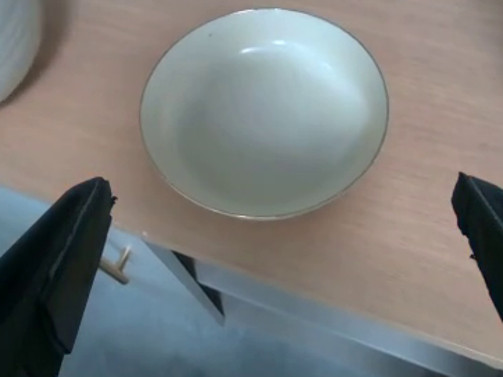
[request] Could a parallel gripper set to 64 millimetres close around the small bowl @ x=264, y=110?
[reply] no
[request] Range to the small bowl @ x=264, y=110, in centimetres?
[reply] 29.8 centimetres
